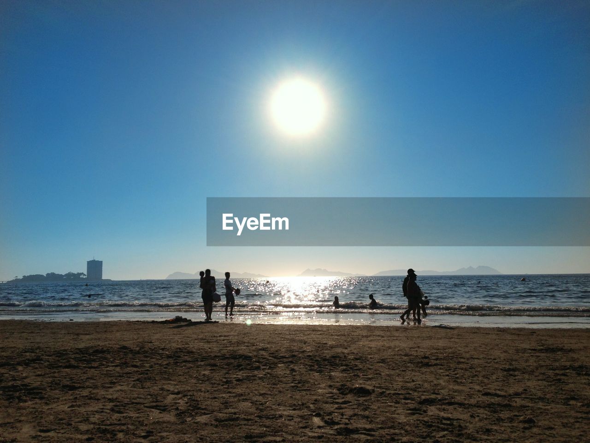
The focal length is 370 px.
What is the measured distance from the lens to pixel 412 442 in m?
3.66

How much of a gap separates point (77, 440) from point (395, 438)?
318 cm

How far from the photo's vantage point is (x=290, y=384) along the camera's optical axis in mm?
5785

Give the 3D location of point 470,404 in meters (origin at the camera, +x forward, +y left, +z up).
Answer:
(4.81, -2.26, -2.34)

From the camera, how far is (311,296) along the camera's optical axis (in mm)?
57719

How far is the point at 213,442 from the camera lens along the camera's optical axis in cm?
367

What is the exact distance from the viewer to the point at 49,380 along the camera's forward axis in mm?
5984

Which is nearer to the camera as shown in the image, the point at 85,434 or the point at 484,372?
the point at 85,434

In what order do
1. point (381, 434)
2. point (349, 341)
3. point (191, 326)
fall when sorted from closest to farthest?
point (381, 434) → point (349, 341) → point (191, 326)

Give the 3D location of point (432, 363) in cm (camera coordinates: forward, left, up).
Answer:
(713, -261, -271)

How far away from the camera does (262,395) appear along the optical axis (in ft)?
17.1

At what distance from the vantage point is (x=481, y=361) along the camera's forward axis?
7.38 meters

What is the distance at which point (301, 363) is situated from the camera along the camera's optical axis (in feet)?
23.6

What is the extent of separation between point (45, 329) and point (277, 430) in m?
13.2

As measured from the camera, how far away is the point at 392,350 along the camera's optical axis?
852 cm

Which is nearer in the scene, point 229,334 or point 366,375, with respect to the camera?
point 366,375

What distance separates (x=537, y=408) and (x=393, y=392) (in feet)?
5.71

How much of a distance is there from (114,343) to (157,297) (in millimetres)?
40073

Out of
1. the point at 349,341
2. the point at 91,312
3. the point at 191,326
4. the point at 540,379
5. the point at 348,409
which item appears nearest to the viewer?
the point at 348,409

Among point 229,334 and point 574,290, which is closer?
point 229,334

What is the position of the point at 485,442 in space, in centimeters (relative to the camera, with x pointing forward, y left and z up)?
(367, -187, -216)

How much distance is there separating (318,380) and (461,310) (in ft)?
72.2

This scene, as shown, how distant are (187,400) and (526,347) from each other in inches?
325
